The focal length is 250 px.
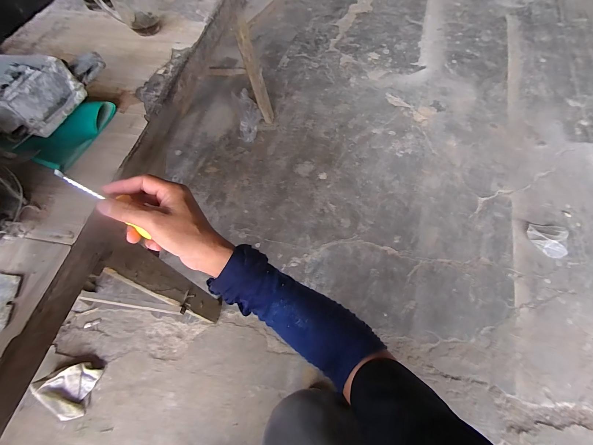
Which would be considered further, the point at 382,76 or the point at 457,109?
the point at 382,76

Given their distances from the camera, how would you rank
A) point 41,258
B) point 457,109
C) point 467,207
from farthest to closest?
point 457,109
point 467,207
point 41,258

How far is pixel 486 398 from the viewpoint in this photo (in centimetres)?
58.4

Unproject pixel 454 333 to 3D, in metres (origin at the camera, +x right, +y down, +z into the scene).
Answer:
(0.408, 0.288, 0.659)

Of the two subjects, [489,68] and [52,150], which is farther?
[489,68]

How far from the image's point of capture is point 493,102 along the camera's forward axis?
102.1 centimetres

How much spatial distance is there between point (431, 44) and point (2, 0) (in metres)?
1.612

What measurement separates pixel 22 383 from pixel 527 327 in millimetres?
966

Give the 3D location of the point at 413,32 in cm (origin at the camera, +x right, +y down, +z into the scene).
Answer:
(58.0, -93.7, 125.9)

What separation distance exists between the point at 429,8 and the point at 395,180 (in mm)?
1156

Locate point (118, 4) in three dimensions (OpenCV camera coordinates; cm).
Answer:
(-29.3, -35.9, 41.9)

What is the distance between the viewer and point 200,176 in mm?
902

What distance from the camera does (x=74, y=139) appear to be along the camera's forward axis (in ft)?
1.116

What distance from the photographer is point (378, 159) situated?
35.92 inches

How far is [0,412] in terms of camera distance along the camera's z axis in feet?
0.774

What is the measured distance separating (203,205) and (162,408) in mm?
541

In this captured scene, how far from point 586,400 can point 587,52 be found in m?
1.460

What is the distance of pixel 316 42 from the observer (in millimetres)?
1240

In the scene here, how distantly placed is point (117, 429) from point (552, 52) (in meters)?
2.070

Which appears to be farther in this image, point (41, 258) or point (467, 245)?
point (467, 245)

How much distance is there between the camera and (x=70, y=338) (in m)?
0.677

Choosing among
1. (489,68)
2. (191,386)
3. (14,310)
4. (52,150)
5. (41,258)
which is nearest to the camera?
(14,310)

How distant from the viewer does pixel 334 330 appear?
303mm
